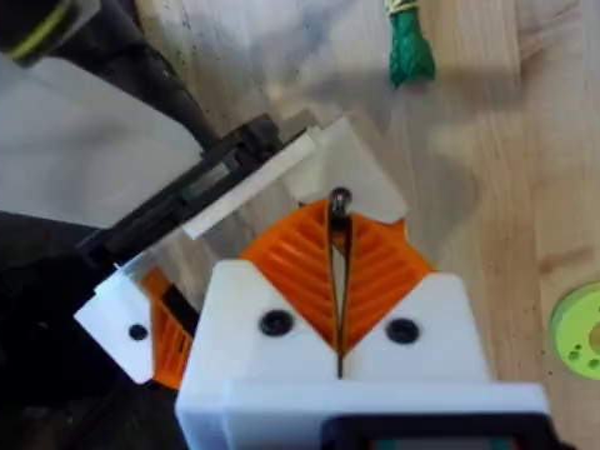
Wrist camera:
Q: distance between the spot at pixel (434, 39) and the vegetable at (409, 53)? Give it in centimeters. 3.5 cm
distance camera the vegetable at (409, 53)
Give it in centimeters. It's 33.0 cm away.
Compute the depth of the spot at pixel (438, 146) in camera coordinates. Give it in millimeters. Its depth is about 370 mm.
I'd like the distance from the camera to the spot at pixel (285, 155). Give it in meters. 0.196 m, roughly.
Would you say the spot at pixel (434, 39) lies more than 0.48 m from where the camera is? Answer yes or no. no
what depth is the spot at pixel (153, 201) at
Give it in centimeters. 20.6 cm from the camera.
